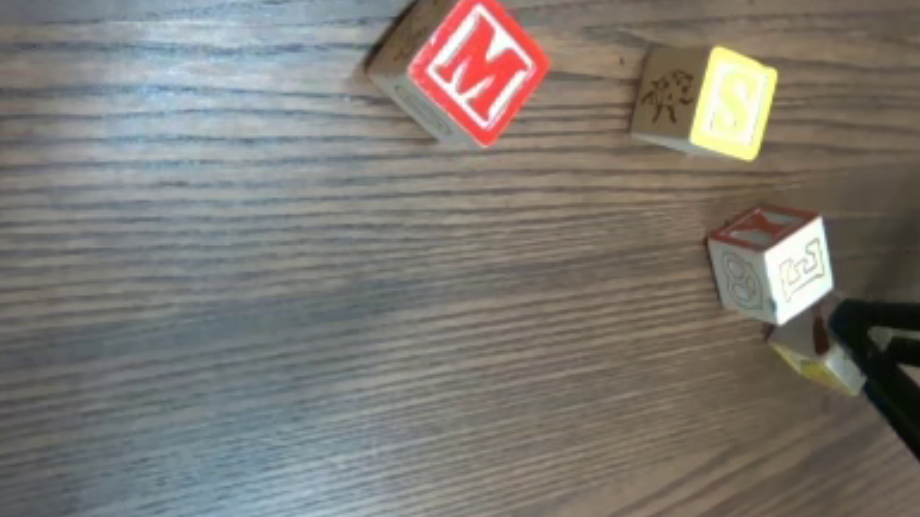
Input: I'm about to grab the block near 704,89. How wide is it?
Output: Somewhere near 4.2 cm.
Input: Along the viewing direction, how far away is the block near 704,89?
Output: Estimated at 23.2 cm.
